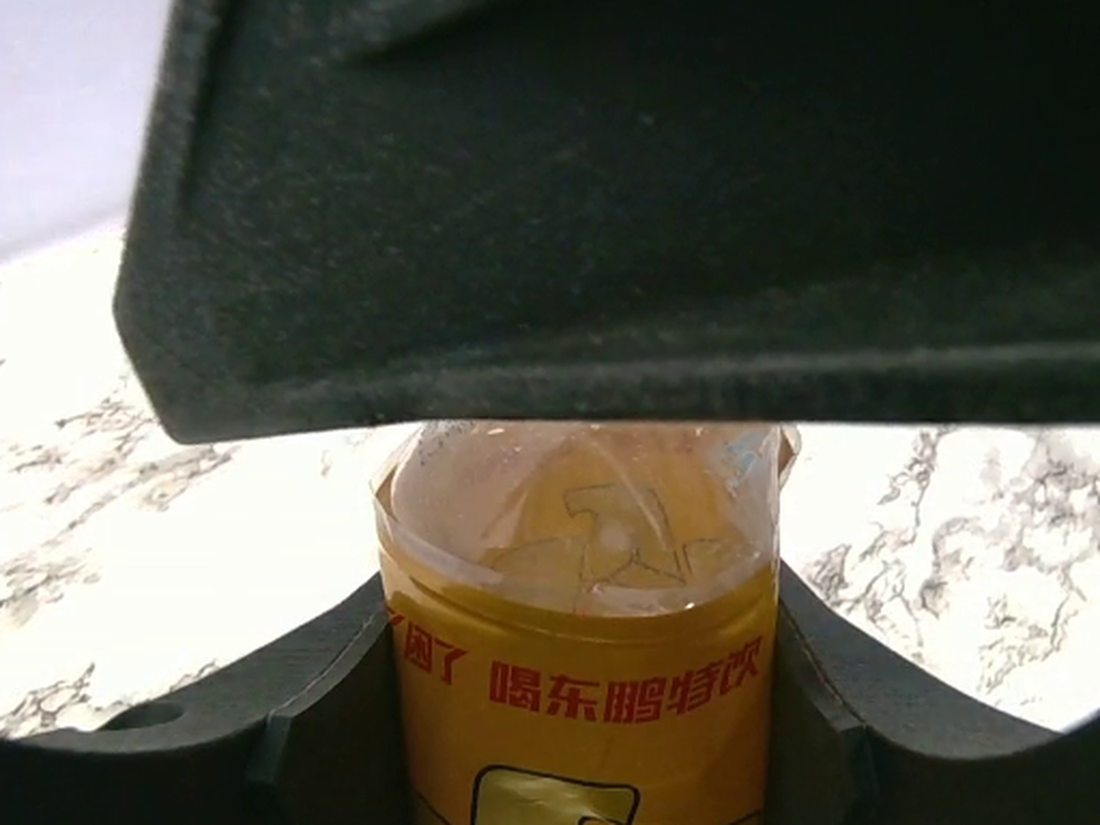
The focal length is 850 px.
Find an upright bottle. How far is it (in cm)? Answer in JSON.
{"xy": [579, 682], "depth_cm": 9.3}
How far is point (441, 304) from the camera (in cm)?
5.4
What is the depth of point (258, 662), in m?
0.091
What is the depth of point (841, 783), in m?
0.078
